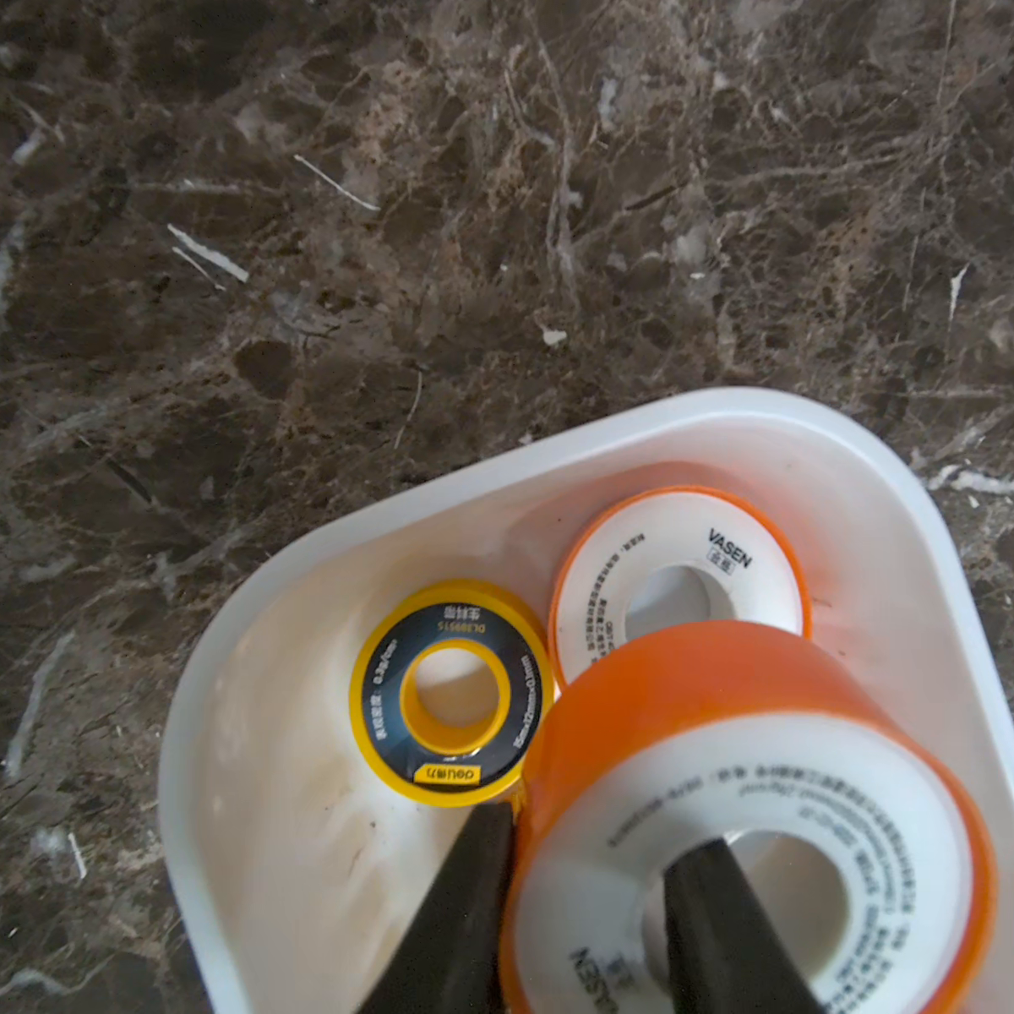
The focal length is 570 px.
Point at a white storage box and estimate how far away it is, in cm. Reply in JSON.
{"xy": [302, 857], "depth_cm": 13.0}
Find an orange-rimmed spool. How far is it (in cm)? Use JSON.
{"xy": [685, 543], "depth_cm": 15.3}
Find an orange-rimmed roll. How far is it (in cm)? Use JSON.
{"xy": [719, 733], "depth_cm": 7.5}
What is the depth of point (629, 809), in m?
0.07
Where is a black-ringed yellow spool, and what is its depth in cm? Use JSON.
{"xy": [449, 765], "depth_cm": 15.2}
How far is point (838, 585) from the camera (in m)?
0.15
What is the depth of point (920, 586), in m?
0.12
